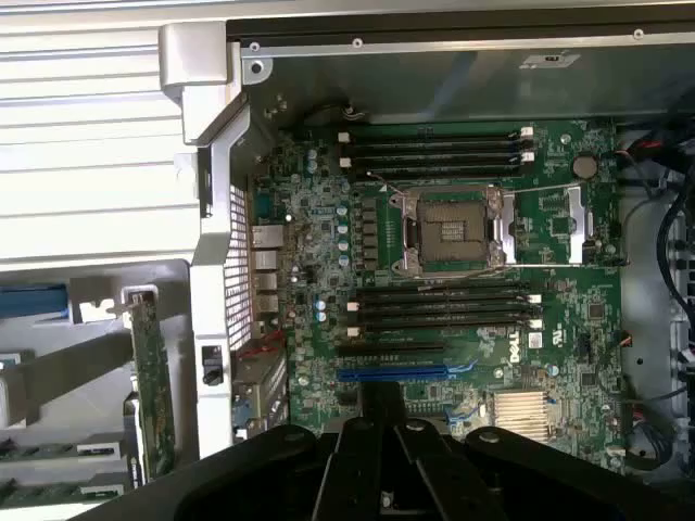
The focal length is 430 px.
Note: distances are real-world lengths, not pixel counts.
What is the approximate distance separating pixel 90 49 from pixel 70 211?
0.145 meters

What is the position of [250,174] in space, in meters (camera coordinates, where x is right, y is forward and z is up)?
(-0.076, 0.336, 0.072)

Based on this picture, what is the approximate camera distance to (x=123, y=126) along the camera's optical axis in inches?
14.89

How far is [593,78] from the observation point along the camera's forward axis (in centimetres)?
26.5

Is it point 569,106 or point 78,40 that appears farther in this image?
point 78,40

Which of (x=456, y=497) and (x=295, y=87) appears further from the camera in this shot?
(x=295, y=87)

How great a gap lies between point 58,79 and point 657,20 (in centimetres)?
44.8

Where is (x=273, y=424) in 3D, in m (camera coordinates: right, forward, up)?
(-0.051, 0.295, -0.110)

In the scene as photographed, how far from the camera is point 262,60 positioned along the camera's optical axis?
21.3 cm

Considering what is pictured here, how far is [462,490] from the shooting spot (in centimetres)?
7.8

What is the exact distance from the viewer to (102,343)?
1.151 feet

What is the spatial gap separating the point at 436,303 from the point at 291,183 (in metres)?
0.156

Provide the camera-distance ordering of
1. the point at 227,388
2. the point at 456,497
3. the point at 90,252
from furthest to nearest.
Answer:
the point at 90,252
the point at 227,388
the point at 456,497

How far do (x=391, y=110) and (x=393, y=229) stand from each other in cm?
9.4

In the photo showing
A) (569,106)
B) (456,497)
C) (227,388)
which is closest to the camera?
(456,497)

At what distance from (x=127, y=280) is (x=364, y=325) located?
0.211 metres

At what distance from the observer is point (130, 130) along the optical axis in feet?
1.240

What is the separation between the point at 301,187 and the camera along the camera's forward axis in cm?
35.6

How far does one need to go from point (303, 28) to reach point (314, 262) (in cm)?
18.6

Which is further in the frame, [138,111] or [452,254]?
[138,111]

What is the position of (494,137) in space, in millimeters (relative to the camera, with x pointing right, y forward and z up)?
(122, 351, 106)

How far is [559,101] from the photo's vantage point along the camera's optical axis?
312mm

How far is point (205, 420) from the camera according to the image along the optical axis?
209 mm
